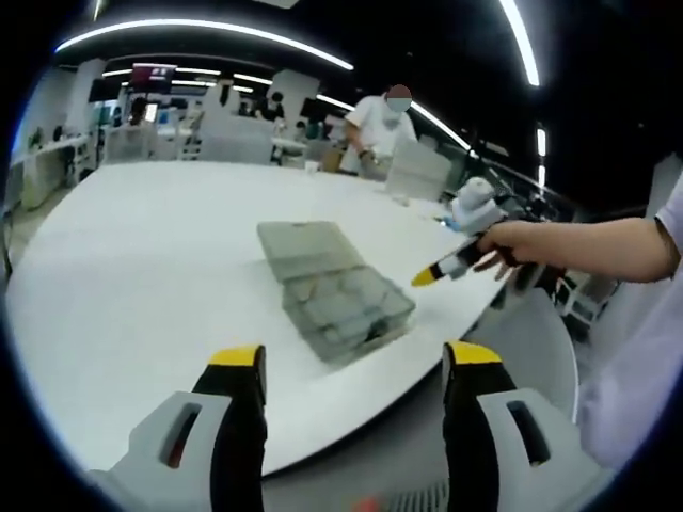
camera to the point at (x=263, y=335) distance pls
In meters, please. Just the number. 0.25
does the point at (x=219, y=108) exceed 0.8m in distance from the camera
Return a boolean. true
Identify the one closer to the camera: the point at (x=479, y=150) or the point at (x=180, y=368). point at (x=180, y=368)
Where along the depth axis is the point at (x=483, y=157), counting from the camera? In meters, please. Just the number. 4.46
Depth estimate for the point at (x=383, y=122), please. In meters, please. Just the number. 1.60
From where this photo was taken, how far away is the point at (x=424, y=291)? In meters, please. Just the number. 0.46
